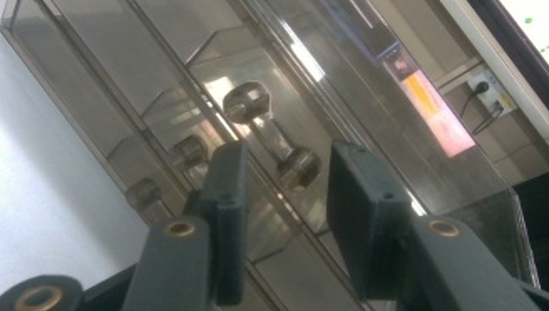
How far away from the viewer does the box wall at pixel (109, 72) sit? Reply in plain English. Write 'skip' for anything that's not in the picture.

About 13.7 centimetres from the camera.

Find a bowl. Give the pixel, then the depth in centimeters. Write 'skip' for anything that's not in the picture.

skip

